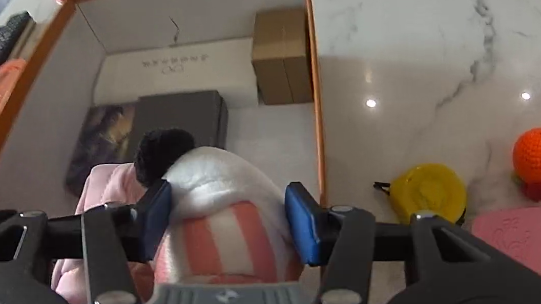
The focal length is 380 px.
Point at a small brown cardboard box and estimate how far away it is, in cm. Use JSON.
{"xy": [280, 31], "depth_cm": 30.4}
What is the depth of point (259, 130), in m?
0.32
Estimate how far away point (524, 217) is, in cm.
19.4
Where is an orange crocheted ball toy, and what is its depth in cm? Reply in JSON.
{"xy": [536, 152], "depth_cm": 20.2}
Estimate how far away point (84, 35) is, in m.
0.35
